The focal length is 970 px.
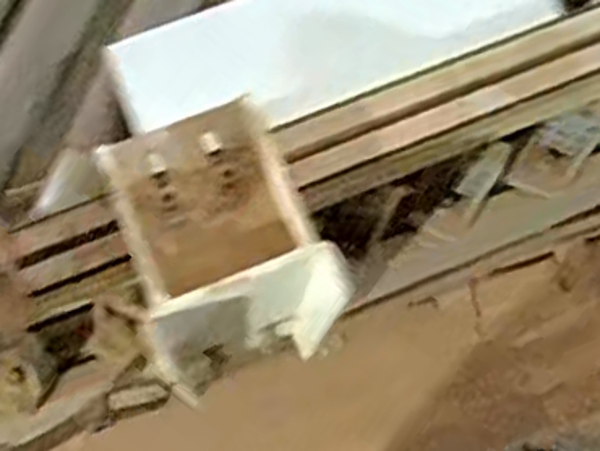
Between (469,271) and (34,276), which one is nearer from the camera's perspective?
(34,276)

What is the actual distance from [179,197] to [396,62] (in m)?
0.22

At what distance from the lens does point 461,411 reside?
3.963 feet

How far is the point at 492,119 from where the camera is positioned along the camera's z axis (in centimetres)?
68.0

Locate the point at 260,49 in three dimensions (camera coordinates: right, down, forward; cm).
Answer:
(-3.0, -13.3, 72.4)

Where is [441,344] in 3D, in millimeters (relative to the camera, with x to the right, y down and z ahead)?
(164, 138, 1133)

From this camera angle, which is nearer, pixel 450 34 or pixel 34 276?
pixel 34 276

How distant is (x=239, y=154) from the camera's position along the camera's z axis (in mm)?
626

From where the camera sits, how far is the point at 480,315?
1120 mm

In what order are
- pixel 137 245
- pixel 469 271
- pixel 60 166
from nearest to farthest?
1. pixel 137 245
2. pixel 60 166
3. pixel 469 271

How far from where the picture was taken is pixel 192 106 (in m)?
0.72

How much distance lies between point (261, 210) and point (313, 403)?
1.828 feet

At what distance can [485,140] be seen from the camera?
711 millimetres

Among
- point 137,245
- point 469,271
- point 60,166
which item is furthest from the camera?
point 469,271

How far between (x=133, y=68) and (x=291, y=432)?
566 mm

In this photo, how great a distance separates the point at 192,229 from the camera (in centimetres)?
62.0

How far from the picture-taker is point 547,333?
1141 mm

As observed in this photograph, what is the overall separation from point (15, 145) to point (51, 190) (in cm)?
5.9

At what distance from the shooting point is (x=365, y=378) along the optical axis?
1135 mm

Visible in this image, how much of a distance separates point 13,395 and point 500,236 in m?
0.55

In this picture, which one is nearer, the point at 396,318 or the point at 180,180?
the point at 180,180

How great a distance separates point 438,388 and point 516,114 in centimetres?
54.9

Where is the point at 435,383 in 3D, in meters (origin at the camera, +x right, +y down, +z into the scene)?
(0.160, 0.187, 1.161)
